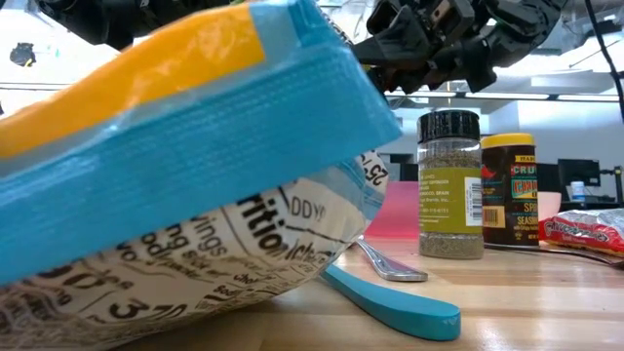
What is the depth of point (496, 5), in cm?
36.8
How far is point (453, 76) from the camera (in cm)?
38.1
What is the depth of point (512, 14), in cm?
35.9
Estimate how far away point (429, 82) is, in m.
0.370
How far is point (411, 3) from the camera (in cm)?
34.8
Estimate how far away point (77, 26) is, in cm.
36.3
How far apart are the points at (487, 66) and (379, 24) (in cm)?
14.3
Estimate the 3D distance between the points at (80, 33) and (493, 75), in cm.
50.0
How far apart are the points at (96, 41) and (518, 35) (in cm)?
50.7
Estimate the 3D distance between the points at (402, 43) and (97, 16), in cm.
34.5
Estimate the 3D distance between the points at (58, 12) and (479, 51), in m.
0.478
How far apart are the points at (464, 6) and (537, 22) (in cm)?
15.1
